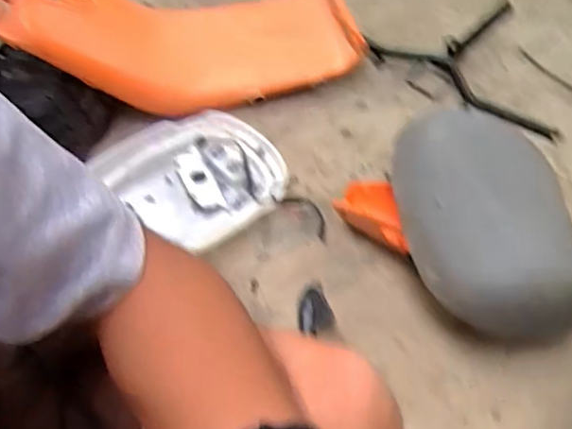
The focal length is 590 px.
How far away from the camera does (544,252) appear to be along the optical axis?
2.475 feet

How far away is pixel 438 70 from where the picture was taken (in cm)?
116.1

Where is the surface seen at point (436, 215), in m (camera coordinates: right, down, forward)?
(0.202, 0.002, 0.796)

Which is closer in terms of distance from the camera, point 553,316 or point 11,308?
point 11,308

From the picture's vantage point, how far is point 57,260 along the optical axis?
0.978 feet

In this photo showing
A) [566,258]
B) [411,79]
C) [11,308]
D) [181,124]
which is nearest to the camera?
[11,308]

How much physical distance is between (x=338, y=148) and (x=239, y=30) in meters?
0.295

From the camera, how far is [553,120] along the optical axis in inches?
42.62

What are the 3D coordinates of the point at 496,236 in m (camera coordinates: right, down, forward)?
(0.274, 0.029, 0.774)

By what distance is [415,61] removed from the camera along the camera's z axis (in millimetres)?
1172

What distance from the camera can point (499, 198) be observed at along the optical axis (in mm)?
797

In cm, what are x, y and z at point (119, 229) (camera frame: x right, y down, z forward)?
(-9.2, 0.8, 32.5)

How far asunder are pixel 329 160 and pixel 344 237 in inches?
6.65

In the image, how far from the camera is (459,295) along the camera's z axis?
0.784m

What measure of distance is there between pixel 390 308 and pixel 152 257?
61.0 cm

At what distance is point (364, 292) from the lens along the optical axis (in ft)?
2.991

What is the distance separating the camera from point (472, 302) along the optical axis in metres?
0.781

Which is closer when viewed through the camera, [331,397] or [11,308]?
[11,308]

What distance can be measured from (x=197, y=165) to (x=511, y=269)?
526 mm

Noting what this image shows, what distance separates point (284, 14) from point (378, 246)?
49.8 cm

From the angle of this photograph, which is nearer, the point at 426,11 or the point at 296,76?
the point at 296,76

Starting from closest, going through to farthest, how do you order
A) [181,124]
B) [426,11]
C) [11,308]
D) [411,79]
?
[11,308], [181,124], [411,79], [426,11]

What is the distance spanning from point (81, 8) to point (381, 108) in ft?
1.902
